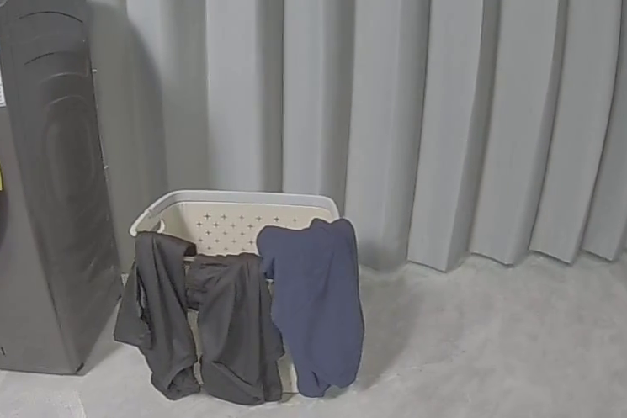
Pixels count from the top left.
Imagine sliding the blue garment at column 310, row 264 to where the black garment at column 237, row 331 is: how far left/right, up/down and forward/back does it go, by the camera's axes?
Left: 4.8 inches; down: 4.9 inches; forward: 2.0 inches

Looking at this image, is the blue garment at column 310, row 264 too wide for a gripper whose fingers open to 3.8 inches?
Yep

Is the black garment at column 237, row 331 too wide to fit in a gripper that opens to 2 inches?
Yep

